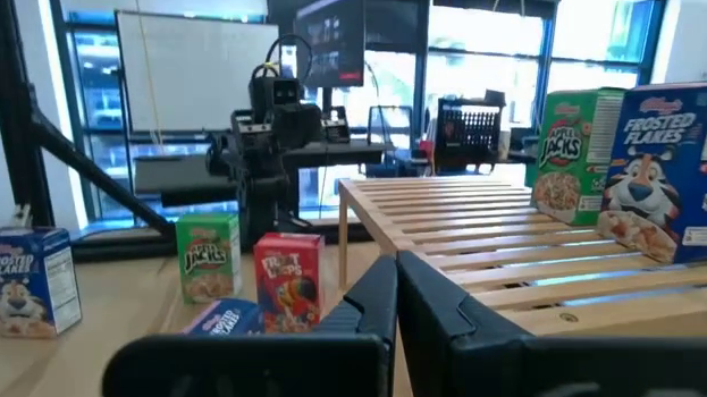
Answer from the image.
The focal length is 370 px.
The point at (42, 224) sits sixty-one centimetres from the camera.
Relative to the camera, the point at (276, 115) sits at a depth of fifty-three centimetres.
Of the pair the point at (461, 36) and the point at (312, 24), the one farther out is the point at (461, 36).
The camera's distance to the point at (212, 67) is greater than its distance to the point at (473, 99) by forty-two centimetres.
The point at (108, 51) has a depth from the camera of three hundred six centimetres.
